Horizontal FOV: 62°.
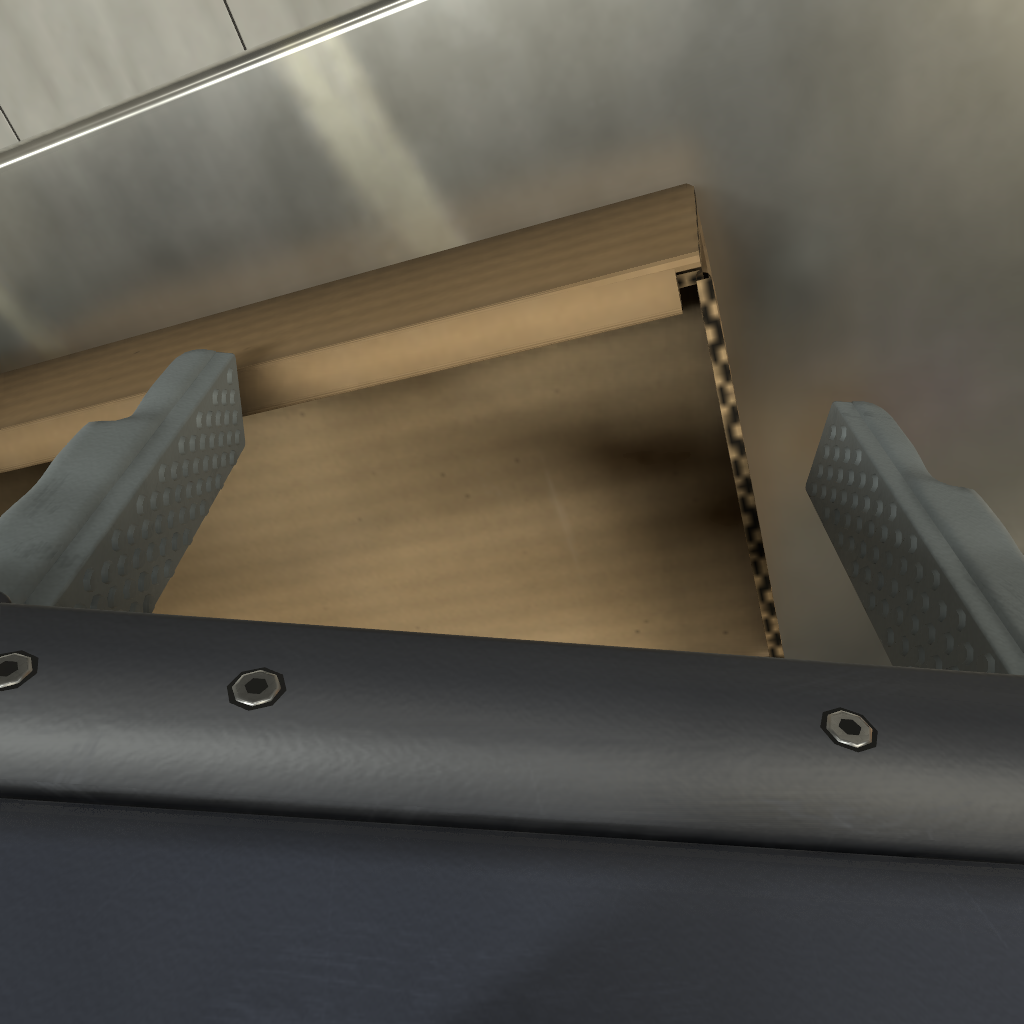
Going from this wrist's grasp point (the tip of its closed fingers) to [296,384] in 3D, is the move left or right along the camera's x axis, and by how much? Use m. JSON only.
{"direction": "left", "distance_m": 0.044}

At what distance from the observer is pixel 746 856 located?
0.061 metres

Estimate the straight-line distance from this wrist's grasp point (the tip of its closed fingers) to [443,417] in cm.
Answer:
5.9

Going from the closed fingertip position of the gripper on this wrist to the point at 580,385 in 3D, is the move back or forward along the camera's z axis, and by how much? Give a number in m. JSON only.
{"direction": "forward", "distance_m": 0.043}

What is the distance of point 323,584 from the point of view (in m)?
0.256

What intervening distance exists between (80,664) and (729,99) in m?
0.159

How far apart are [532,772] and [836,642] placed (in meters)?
0.197

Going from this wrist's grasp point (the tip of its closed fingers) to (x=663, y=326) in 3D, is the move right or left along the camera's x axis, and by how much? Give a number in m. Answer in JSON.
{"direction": "right", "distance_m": 0.031}

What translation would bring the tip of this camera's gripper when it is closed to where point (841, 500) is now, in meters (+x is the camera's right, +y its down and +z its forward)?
(0.054, 0.015, -0.013)

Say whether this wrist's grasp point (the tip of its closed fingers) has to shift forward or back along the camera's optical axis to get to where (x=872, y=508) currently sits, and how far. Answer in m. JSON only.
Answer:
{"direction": "back", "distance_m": 0.026}

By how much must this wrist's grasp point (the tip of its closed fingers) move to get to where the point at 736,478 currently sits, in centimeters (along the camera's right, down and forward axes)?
(3.8, 1.1, -0.5)

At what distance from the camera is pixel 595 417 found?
210 millimetres

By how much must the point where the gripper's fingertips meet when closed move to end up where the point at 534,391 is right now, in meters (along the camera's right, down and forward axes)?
(0.002, -0.013, 0.046)

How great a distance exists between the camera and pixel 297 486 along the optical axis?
0.777ft

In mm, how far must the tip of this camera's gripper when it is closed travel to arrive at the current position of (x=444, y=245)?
59

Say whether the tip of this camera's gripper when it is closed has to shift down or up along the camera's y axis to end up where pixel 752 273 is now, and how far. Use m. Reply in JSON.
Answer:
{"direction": "up", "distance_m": 0.036}

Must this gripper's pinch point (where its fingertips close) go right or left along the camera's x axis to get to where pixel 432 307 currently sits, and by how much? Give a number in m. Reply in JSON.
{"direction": "left", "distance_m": 0.018}

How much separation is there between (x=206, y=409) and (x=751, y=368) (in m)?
0.124

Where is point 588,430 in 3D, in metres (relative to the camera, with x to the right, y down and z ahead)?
(0.019, -0.020, 0.213)

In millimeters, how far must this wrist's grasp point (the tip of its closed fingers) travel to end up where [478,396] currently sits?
52
